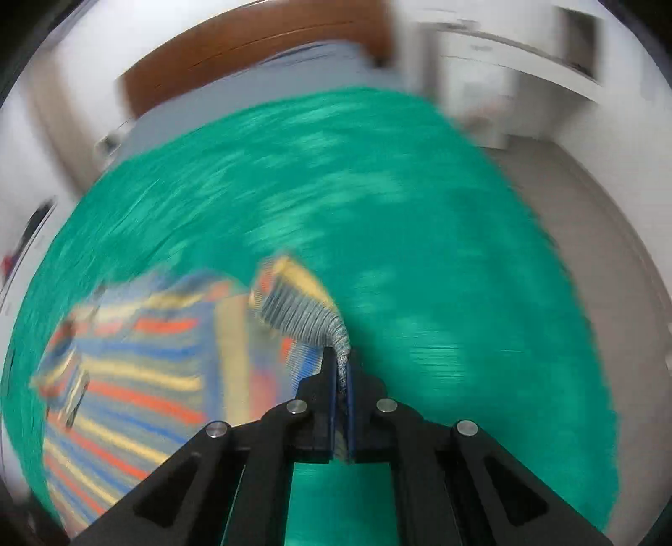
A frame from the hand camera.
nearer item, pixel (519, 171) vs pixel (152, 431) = Pixel (152, 431).
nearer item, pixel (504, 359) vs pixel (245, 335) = Pixel (504, 359).
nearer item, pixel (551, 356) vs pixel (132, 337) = Pixel (551, 356).
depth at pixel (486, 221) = 0.243 meters.
